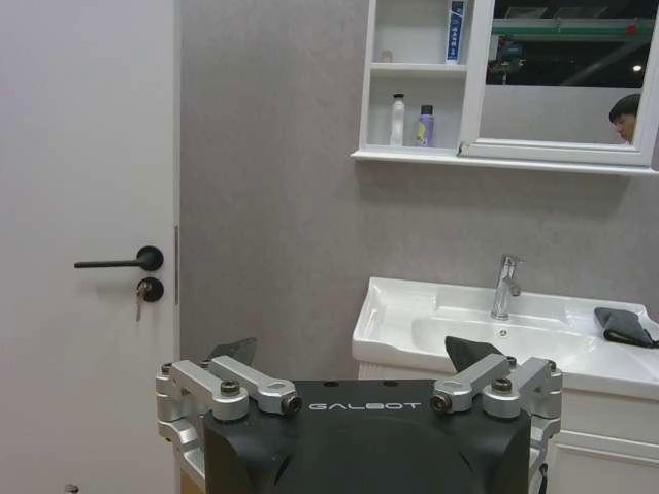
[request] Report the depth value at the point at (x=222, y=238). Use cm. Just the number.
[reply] 30.7
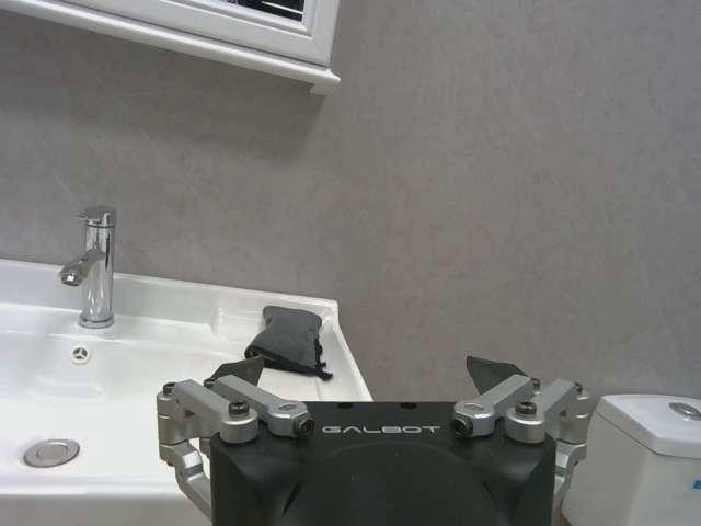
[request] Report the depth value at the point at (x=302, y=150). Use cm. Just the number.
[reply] 74.5
